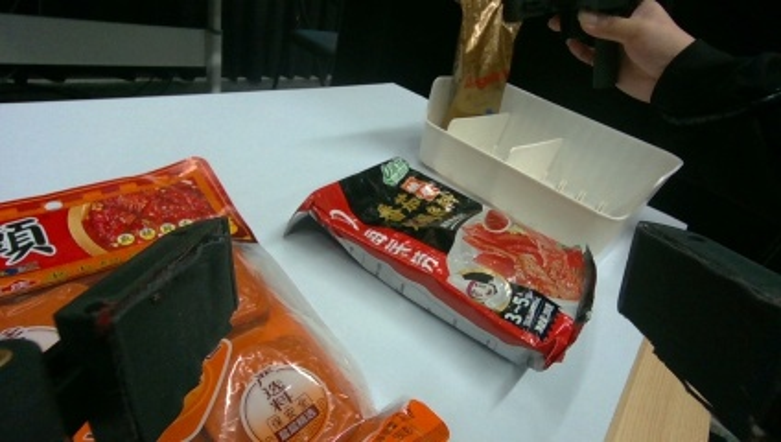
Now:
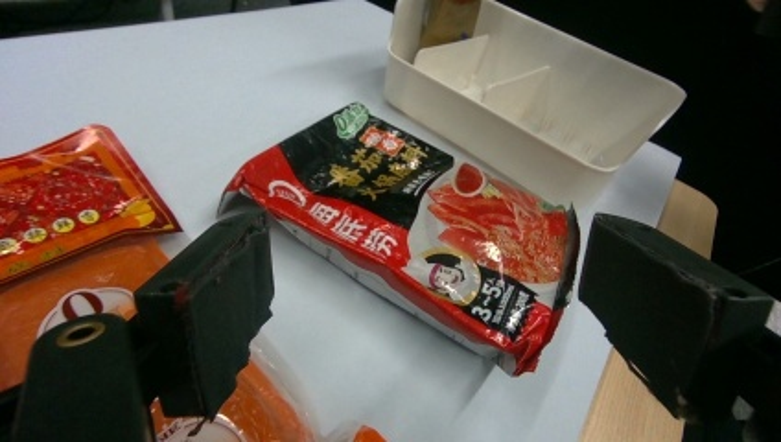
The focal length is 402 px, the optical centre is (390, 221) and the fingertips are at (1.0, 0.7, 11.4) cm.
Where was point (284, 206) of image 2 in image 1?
[345, 227]
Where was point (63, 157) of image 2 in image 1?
[169, 179]
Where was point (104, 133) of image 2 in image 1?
[201, 163]
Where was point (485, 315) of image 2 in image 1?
[516, 320]
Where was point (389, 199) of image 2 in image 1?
[429, 231]
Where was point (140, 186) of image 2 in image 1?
[225, 206]
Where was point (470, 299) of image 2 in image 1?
[503, 307]
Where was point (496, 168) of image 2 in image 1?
[518, 217]
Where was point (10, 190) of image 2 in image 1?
[129, 199]
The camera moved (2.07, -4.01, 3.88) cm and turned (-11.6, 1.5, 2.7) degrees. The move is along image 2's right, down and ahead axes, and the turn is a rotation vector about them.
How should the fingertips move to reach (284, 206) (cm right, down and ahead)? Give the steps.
In image 1: (345, 227)
Lens distortion: small
Corrected for the turn = (345, 227) rotated by (11.6, -1.5, -2.7) degrees = (332, 147)
Disparity in y = 147 - 206 = -59 px
Pixels from centre = 147 - 221 = -74 px
Depth = (focal length × move down - pixels from centre × move ahead) / disparity = (402 × (-4.01) - (-74) × 3.88) / (-59) = (-1612.02 - (-287.12)) / (-59) = -1324.9 / (-59) = 22.5 cm
Right of the camera = (x - centre x) × depth / focal length = (284 - 390) × 22.5 / 402 = -5.9 cm
Down from the camera = (y - centre y) × depth / focal length = (206 - 221) × 22.5 / 402 = -0.8 cm
From the fingertips = (right, down, depth) - fingertips = (-5.9, -0.8, 22.5) - (1.0, 0.7, 11.4) = (-6.9, -1.5, 11.1) cm
If I closed now, would that point be between the fingertips? no
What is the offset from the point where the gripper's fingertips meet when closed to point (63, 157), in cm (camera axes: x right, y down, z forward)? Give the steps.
In image 1: (169, 179)
Lens distortion: small
Corrected for the turn = (169, 179) rotated by (11.6, -1.5, -2.7) degrees = (142, 104)
Disparity in x = 142 - 63 = 79 px
Pixels from centre = 142 - 390 = -248 px
Depth = (focal length × move right - pixels from centre × move ahead) / disparity = (402 × 2.07 - (-248) × 3.88) / 79 = (832.14 - (-962.24)) / 79 = 1794.38 / 79 = 22.7 cm
Right of the camera ≈ -18.7 cm
Down from the camera ≈ -3.7 cm
From the fingertips = (right, down, depth) - fingertips = (-18.7, -3.7, 22.7) - (1.0, 0.7, 11.4) = (-19.7, -4.4, 11.3) cm
If I closed now, would that point be between the fingertips? no
